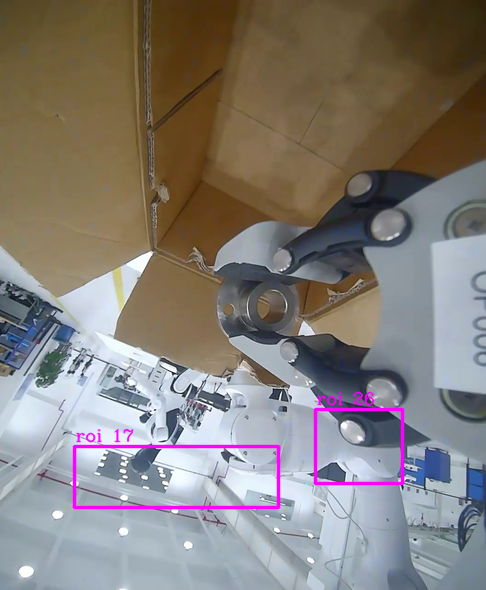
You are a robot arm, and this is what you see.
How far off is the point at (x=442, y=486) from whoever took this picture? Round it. around 2.9 meters
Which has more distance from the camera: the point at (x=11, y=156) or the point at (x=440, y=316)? the point at (x=11, y=156)
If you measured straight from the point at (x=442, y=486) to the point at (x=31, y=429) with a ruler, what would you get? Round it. around 8.4 meters
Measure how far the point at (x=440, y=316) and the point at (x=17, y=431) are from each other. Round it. around 7.9 meters
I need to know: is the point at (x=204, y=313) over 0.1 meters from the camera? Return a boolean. true
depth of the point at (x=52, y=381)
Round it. around 5.1 meters
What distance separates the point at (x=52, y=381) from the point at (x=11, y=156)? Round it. around 7.2 meters
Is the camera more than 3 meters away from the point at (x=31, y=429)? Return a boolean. true
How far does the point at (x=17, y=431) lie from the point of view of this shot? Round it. around 4.6 meters
